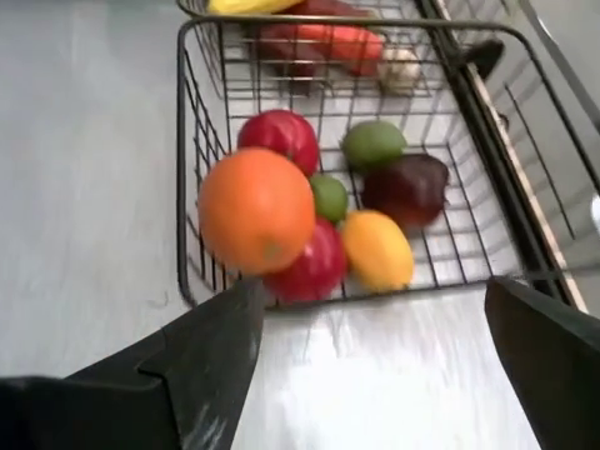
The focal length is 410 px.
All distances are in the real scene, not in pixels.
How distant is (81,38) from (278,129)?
268 millimetres

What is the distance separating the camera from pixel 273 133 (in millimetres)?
329

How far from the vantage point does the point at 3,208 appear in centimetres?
35.6

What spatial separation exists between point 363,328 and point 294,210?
15.0 centimetres

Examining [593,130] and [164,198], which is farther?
[593,130]

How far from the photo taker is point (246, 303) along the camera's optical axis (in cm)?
9.1

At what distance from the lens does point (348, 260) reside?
0.33 metres

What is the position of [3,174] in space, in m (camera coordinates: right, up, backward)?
(-0.253, 0.043, -0.370)

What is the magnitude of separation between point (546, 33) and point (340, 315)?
2233mm

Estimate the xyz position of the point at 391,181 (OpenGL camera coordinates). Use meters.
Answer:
(0.076, 0.035, -0.328)

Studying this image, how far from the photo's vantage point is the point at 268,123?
33.2 cm

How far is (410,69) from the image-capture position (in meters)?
0.45

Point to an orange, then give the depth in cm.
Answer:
[255, 211], 23.0 cm

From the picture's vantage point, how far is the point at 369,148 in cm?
36.8

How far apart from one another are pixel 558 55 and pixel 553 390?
2302mm

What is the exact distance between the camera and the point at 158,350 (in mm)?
68

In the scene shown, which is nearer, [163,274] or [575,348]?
[575,348]

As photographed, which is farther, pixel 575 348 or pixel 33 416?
pixel 575 348
